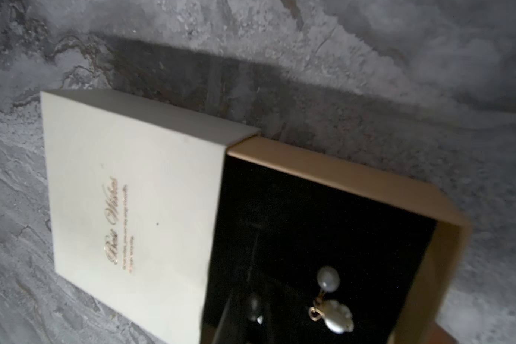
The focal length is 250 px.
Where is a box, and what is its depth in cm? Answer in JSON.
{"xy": [184, 202], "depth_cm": 9.1}
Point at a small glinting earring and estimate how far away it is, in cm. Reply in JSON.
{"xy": [340, 326], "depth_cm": 9.3}
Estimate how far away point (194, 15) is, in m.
0.11
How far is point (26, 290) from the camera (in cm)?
22.8
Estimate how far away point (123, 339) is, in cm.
18.7
